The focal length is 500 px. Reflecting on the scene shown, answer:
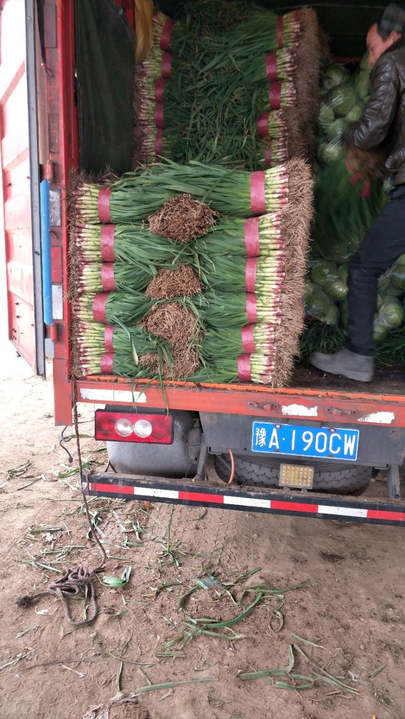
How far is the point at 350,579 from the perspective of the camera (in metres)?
2.69

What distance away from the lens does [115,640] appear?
223 centimetres

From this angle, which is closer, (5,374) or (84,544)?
(84,544)

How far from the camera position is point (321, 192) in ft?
10.9

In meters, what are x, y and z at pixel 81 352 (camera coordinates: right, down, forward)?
(-0.57, -0.03, 2.35)

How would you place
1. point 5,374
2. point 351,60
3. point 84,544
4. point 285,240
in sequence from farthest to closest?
1. point 5,374
2. point 351,60
3. point 84,544
4. point 285,240

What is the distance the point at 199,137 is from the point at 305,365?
1.65 m

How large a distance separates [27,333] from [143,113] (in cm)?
165

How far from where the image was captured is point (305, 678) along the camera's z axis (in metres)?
2.03

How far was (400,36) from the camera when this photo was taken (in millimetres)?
2564

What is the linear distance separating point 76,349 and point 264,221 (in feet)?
3.42

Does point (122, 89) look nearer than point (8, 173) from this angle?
Yes

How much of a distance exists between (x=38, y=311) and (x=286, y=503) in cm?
148

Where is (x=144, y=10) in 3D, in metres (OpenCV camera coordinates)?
(-0.36, -2.20, 3.13)

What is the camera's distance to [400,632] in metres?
2.31

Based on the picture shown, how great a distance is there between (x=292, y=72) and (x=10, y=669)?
3560mm

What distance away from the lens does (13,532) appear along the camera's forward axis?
10.0 feet

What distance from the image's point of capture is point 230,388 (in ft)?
7.48

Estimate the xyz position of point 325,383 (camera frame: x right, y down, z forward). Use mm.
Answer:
(635, 124, 2576)

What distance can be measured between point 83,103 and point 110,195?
1.78ft

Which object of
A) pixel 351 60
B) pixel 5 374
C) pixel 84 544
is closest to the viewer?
pixel 84 544

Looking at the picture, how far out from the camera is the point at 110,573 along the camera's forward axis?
2.68 meters
